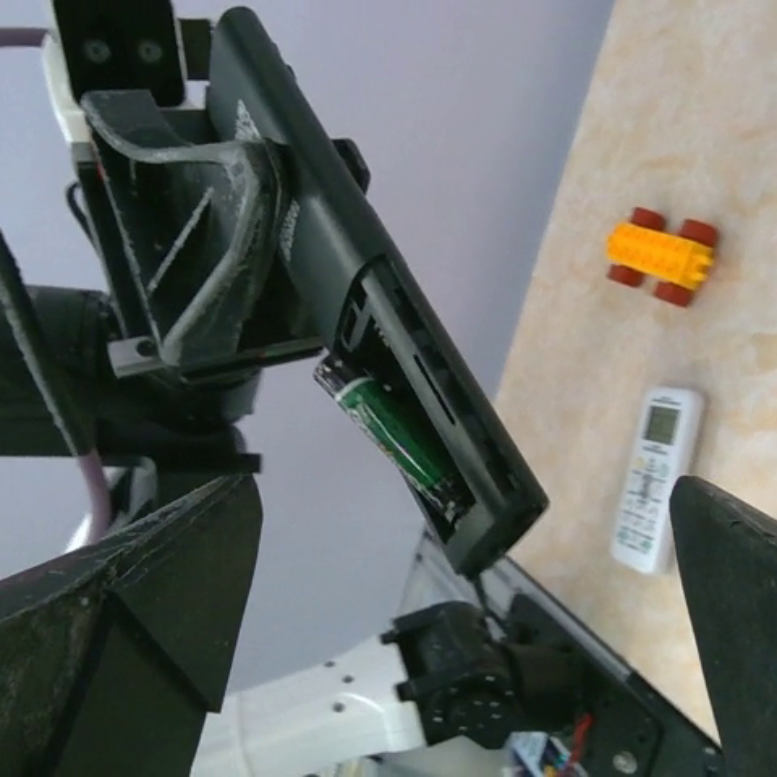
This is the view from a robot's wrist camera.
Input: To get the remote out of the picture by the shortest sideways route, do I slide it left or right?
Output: Right
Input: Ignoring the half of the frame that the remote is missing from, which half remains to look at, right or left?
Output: Right
